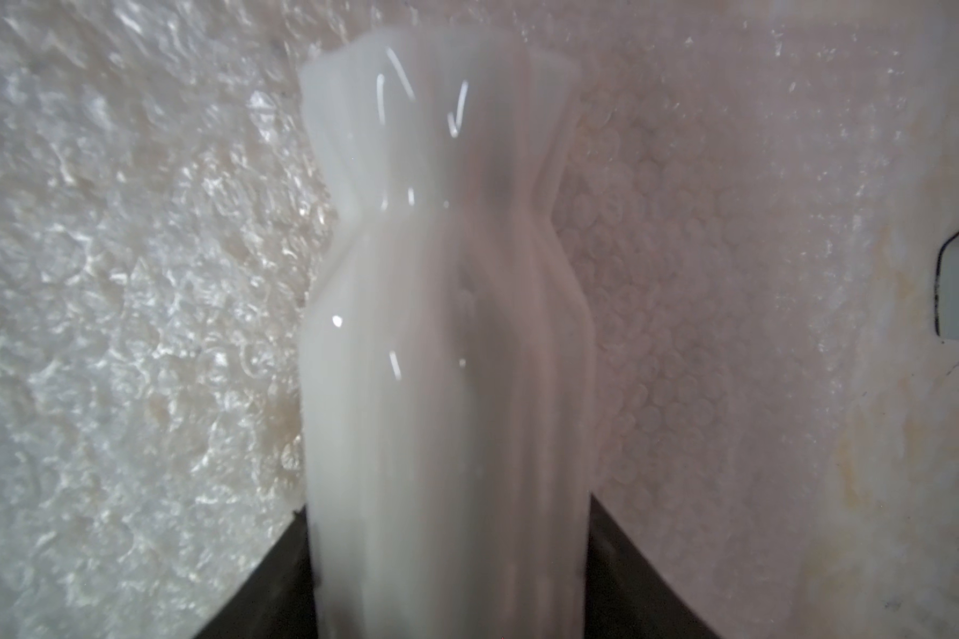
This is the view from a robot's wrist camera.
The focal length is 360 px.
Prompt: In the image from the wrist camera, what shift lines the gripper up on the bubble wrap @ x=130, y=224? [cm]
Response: left 7.5 cm, then up 6.8 cm

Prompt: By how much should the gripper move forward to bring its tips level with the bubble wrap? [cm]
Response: 2.1 cm

